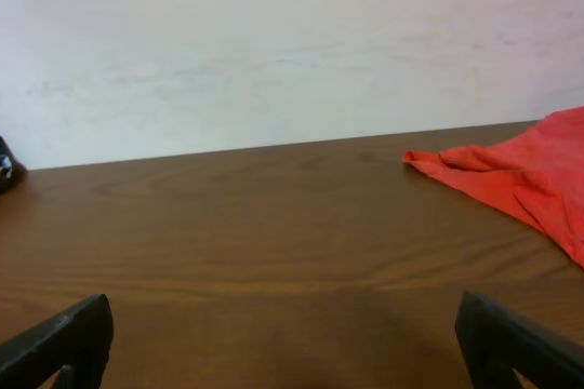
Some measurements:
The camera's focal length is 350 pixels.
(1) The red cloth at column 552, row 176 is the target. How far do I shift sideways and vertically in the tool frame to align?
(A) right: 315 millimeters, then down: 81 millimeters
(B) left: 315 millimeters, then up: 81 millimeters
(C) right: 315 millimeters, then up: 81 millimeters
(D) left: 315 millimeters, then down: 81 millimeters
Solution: A
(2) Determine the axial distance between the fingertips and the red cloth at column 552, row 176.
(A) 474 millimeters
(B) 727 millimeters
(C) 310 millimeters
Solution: C
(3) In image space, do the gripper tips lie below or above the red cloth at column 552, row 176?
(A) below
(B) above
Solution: A
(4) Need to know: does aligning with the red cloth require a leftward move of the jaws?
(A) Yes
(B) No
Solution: B
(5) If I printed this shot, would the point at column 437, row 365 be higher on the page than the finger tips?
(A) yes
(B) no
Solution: B
